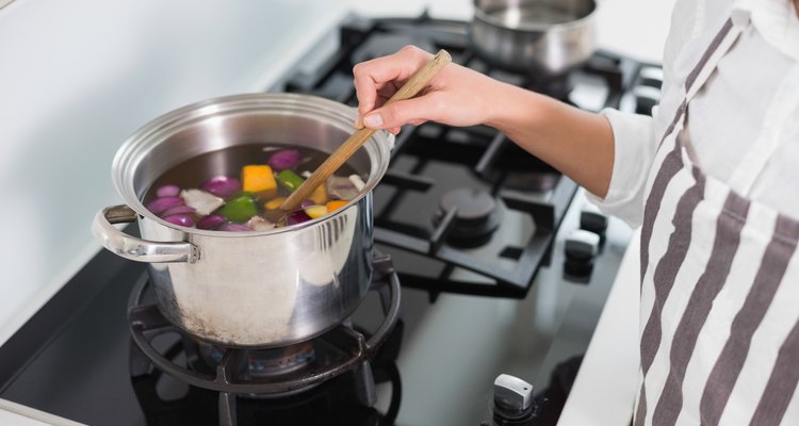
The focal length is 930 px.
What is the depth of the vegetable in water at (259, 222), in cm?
94.9
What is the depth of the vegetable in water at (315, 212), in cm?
95.9
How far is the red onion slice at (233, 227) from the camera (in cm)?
93.5
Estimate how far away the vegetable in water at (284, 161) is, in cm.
103.5
